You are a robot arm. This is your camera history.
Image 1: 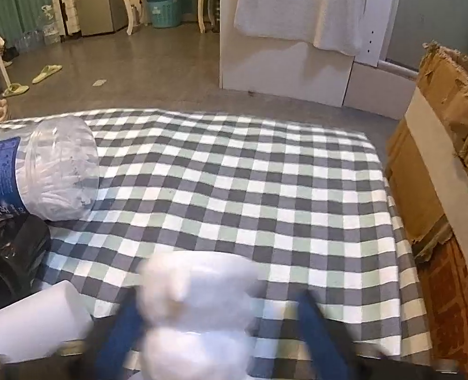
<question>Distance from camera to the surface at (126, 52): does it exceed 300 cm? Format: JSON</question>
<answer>{"result": false}</answer>
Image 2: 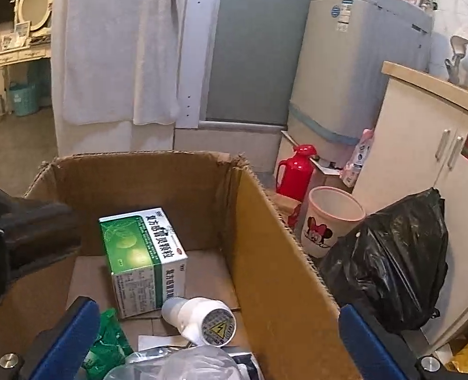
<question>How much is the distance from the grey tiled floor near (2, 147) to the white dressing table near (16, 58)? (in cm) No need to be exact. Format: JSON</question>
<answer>{"result_cm": 87}</answer>
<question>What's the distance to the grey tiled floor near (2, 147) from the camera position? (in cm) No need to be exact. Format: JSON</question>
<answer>{"result_cm": 163}</answer>
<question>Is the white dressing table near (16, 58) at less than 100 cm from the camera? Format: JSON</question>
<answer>{"result": false}</answer>
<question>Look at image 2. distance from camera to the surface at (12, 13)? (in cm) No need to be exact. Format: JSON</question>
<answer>{"result_cm": 180}</answer>
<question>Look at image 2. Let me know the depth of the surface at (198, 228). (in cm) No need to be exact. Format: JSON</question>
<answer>{"result_cm": 37}</answer>
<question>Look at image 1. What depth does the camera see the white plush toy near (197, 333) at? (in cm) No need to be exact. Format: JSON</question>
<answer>{"result_cm": 9}</answer>
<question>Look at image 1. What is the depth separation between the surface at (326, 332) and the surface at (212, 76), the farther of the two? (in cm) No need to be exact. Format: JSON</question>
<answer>{"result_cm": 142}</answer>
